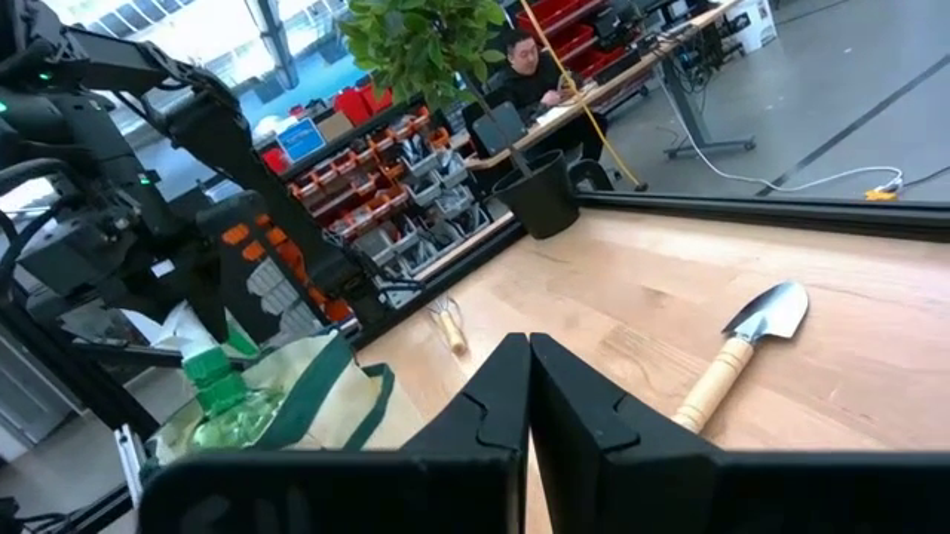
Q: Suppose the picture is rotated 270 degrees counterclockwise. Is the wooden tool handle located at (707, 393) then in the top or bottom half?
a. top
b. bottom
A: b. bottom
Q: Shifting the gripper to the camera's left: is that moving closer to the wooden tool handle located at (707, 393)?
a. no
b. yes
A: a. no
